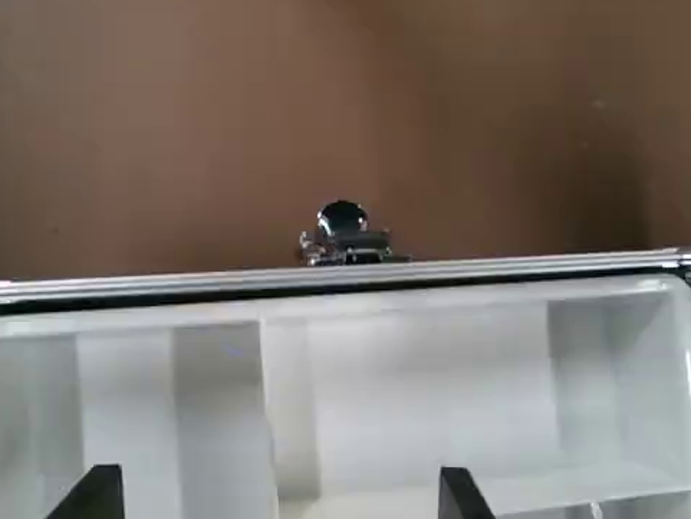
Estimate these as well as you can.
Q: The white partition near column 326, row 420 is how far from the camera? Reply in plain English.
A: I'd say 19.3 cm.
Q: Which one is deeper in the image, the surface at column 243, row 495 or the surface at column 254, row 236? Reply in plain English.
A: It would be the surface at column 254, row 236.
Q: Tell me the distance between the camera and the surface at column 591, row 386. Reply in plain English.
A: 20.9 cm.
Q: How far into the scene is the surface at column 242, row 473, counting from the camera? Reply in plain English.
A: Somewhere near 18.7 cm.
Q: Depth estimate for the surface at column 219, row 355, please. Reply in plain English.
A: That's 19.0 cm.
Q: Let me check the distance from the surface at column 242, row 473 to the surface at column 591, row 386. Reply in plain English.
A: It's about 13.2 cm.
